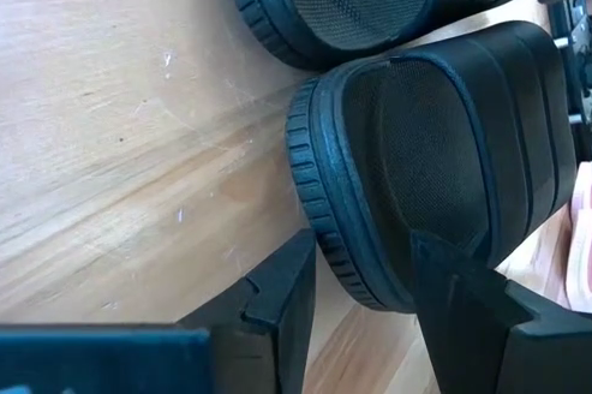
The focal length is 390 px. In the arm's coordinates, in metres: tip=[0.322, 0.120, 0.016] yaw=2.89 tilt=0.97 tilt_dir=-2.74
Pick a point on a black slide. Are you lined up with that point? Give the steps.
Black slide: pixel (429, 136)
Spot straight below the gripper: (361, 249)
Gap right in the picture ~ 0.028 m
Gap up in the picture ~ 0.038 m
Picture right, in the arm's axes = (cos(yaw), sin(yaw)) = (cos(2.89), sin(2.89)) = (-0.969, 0.249)
Picture up, in the arm's axes = (-sin(yaw), cos(yaw)) = (-0.249, -0.969)
Move = gap right * picture right + gap up * picture up = 0.028 * (-0.969, 0.249) + 0.038 * (-0.249, -0.969) = (-0.037, -0.030) m
New position = tip + move = (0.322, 0.120) + (-0.037, -0.030) = (0.285, 0.090) m
Length of the move = sqrt((-0.037)**2 + (-0.030)**2) = 0.048 m
Lined up (within 0.02 m)? 0.048 >= 0.02, so no
